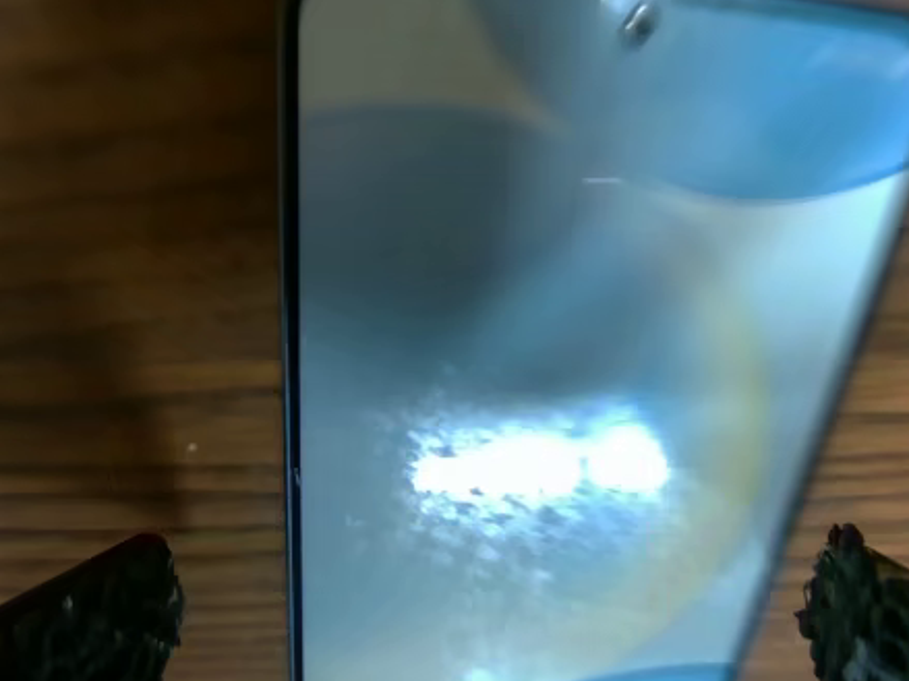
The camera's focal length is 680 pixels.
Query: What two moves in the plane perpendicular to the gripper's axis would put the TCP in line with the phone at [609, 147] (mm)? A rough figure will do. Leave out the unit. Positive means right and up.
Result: (14, 57)
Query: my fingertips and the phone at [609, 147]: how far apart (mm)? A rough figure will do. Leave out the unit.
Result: 60
